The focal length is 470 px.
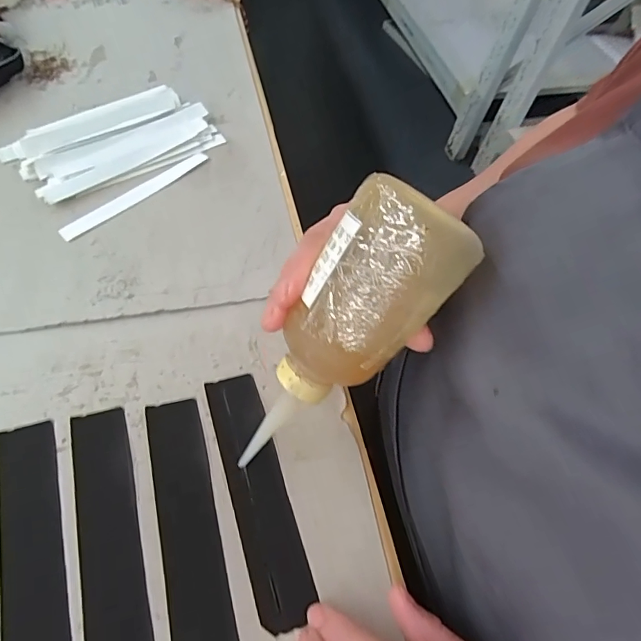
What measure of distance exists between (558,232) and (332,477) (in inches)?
7.04

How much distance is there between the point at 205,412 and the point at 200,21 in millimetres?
478

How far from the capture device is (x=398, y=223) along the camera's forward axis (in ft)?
0.648

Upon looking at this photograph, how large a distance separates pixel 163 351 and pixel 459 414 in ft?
0.623

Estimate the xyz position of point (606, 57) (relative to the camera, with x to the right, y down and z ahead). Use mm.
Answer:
(1005, -940, 1735)

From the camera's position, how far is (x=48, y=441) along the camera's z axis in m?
0.270

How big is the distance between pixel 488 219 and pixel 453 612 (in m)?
0.210

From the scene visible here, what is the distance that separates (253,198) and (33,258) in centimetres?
18.0

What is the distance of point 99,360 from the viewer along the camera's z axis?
0.297 metres

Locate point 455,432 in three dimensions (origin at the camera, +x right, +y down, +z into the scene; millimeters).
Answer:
(62, 52, 228)

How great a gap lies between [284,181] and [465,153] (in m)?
1.421

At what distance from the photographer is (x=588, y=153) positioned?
0.212 m

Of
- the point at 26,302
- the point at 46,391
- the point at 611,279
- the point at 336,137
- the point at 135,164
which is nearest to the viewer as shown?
the point at 611,279

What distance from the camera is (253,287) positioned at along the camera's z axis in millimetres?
341

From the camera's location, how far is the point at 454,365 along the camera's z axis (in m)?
0.230

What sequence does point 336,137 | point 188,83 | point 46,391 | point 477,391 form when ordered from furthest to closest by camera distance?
point 336,137
point 188,83
point 46,391
point 477,391

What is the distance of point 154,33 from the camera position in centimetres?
49.8

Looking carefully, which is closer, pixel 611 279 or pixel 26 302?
pixel 611 279

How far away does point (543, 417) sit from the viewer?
0.195 meters

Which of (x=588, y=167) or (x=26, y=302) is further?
(x=26, y=302)

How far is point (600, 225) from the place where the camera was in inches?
7.95

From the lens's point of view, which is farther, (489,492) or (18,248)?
(18,248)

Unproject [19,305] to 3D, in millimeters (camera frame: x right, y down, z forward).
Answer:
(-214, -11, 309)
